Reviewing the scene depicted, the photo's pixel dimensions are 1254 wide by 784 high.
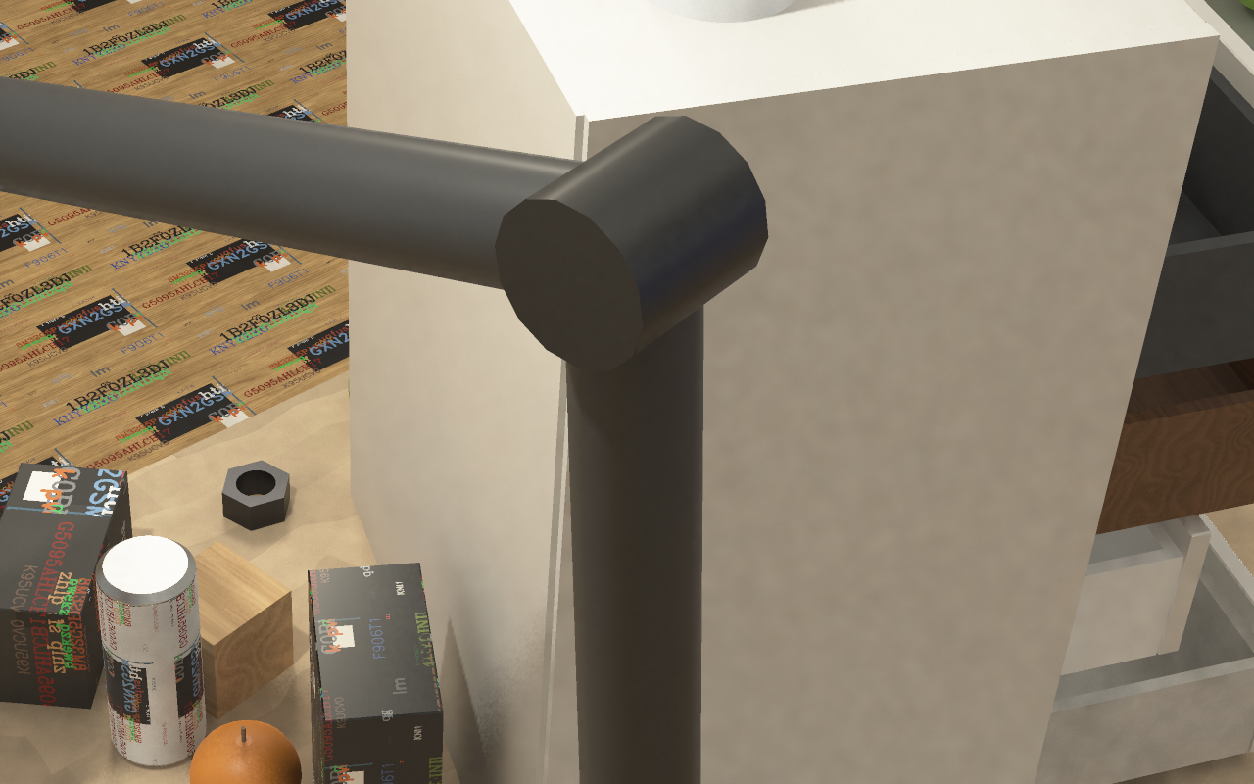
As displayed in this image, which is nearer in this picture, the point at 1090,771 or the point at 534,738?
the point at 534,738

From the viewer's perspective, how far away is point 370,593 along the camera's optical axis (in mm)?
1286

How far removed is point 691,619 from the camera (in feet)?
2.811

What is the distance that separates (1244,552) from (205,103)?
2311 mm

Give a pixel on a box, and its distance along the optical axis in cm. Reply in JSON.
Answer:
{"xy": [373, 677], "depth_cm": 124.0}

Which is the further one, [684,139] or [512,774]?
[512,774]

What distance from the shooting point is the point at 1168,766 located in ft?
4.662

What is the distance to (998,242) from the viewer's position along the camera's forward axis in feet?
3.570

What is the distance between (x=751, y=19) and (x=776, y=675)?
0.349m

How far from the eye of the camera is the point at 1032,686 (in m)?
1.299

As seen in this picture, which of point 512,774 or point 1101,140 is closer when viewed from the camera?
point 1101,140

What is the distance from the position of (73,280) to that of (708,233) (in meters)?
2.607

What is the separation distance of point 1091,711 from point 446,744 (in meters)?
0.363

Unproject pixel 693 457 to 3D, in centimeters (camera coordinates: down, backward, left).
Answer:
(2.1, -81.7, -2.2)

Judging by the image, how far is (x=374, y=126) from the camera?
1.332 meters

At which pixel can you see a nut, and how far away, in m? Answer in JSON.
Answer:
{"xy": [256, 484], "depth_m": 1.565}

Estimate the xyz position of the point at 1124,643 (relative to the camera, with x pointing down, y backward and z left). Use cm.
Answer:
(13.5, -133.3, -26.7)

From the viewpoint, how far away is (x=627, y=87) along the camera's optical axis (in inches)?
39.14

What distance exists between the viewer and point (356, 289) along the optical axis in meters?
1.452
